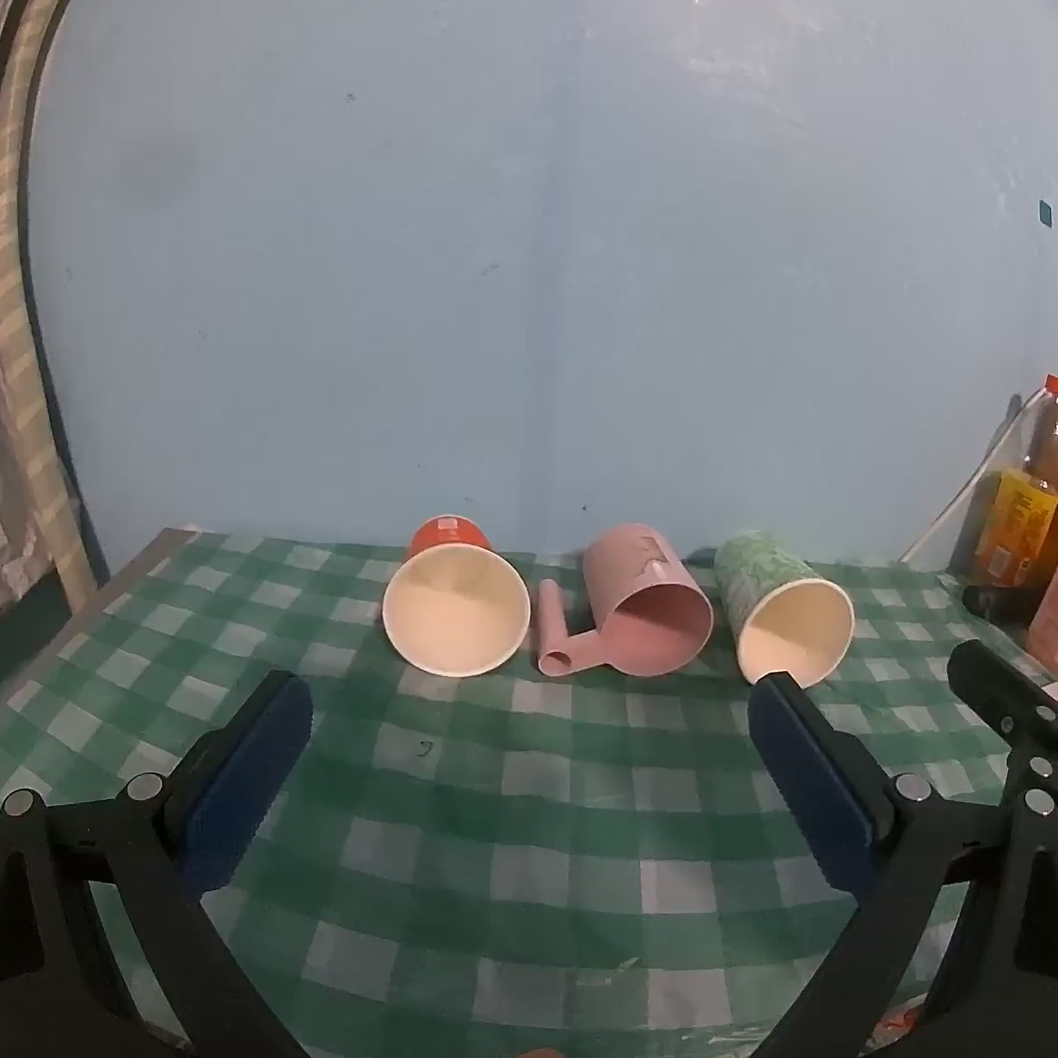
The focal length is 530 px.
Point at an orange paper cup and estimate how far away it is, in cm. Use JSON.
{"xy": [456, 605], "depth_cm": 33.9}
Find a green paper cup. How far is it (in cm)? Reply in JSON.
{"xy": [790, 621], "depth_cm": 35.8}
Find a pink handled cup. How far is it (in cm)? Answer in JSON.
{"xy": [652, 613], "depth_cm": 35.5}
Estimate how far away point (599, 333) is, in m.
0.391
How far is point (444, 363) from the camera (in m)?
0.398
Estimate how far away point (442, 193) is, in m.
0.340
